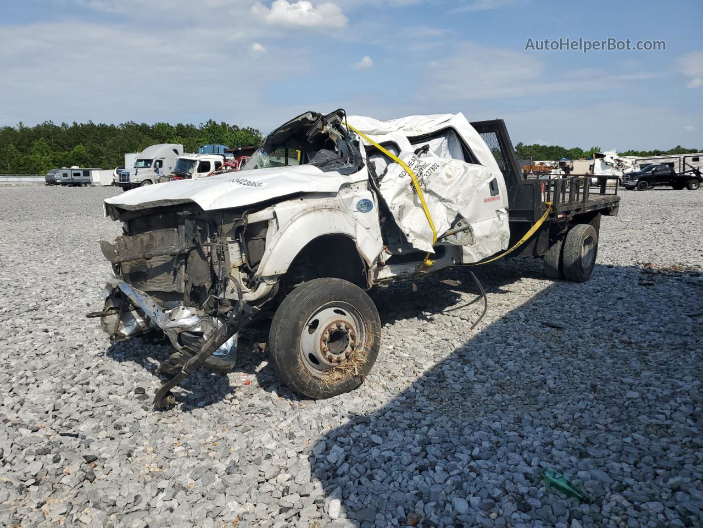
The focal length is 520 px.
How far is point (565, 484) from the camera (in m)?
3.033
